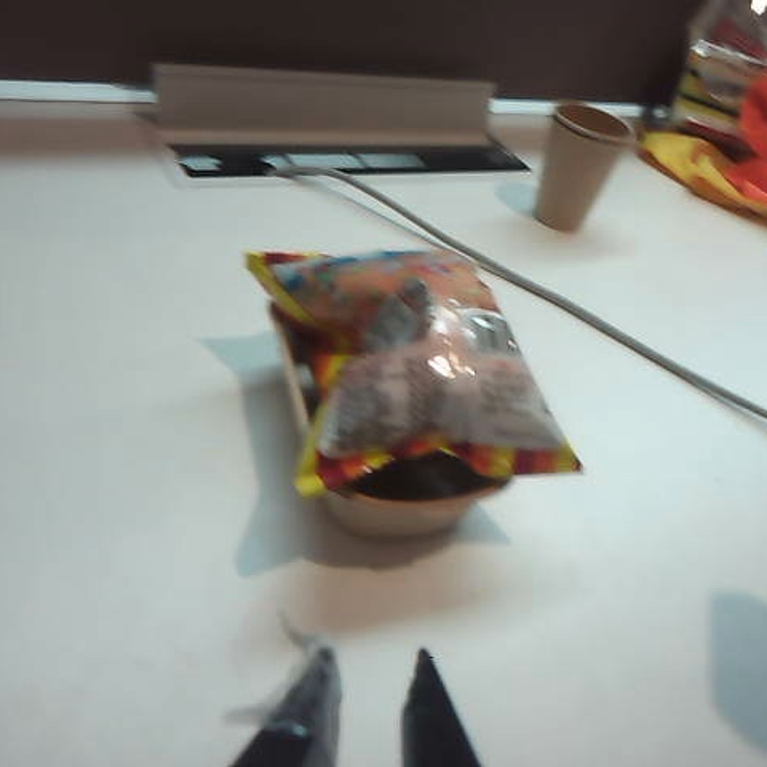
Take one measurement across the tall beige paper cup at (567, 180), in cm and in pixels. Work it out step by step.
Actual span ≈ 11.8 cm
Opposite edges: (546, 224), (603, 110)
Apparent span = √((603 - 546)² + (224 - 110)²) = 127 px
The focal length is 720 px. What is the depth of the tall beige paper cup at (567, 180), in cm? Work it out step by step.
Depth = focal length · actual span / apparent span = 720 · 11.8 / 127 = 66.9 cm
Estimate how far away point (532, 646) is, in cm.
35.9
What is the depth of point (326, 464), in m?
0.319
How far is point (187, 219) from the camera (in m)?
0.563
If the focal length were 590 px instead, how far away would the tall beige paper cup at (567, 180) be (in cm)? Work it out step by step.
Depth = focal length · actual span / apparent span = 590 · 11.8 / 127 = 54.8 cm
